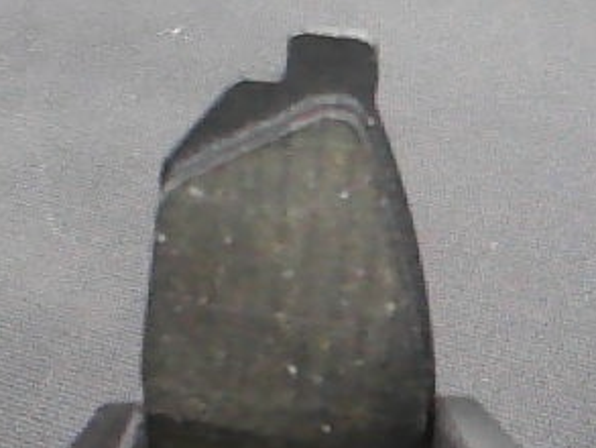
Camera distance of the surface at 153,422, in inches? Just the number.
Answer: 4.6
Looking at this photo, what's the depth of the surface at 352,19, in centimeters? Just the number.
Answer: 54.5
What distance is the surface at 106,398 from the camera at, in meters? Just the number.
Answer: 0.386
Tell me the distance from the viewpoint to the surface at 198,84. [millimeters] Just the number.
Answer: 515
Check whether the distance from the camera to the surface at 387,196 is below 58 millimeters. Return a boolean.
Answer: False
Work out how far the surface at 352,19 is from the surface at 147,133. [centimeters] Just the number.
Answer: 13.4
